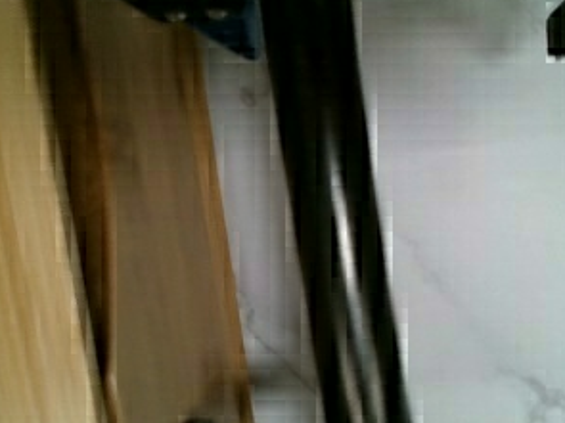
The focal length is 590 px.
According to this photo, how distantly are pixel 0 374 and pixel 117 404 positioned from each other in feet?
0.07

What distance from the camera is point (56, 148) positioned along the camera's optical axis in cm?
10.0

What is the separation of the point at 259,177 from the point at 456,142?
0.07m

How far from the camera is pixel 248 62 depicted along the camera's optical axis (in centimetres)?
21.8

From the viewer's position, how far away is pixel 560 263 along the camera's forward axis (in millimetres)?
214

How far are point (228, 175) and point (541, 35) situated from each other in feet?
0.40

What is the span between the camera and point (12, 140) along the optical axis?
0.10m

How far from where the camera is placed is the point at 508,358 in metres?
0.22

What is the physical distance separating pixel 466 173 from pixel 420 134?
0.071 feet

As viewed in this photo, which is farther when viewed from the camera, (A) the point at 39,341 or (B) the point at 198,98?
(B) the point at 198,98

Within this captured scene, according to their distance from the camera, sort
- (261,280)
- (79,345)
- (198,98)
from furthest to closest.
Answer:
(261,280), (198,98), (79,345)

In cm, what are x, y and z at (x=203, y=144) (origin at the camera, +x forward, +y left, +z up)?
(20.5, 2.7, 2.3)

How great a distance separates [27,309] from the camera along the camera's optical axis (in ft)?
0.33

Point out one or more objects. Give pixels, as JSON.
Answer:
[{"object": "long black bar handle", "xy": [332, 224]}]

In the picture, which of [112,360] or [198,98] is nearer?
[112,360]

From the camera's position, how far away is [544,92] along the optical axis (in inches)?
8.22

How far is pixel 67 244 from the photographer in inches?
3.92

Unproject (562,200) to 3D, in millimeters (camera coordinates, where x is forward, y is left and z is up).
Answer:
(212, -100, 4)
